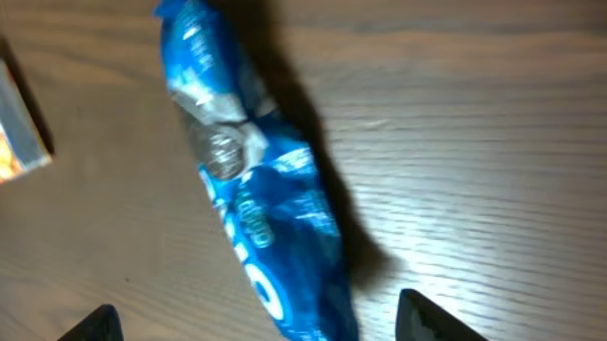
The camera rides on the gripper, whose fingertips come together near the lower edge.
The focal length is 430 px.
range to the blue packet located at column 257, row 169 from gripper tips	3.9 in.
